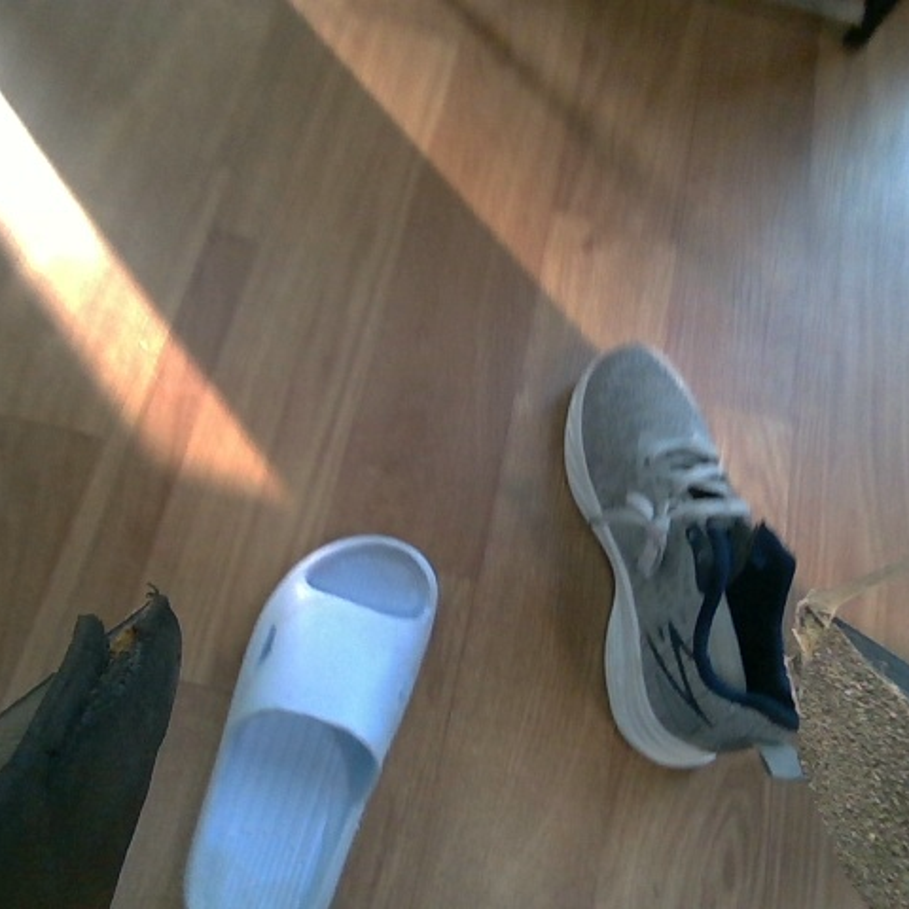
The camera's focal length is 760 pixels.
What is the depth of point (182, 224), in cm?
57.1
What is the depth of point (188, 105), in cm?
59.8
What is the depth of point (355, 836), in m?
0.452
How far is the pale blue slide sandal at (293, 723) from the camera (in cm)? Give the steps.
True span ≈ 9.6 cm
Edge pixels: (232, 703), (384, 754)
Span in pixels = √((384 − 232)² + (754 − 703)²) = 160 px
Distance from the camera = focal length × true span / span in pixels = 760 × 9.6 / 160 = 45.6 cm
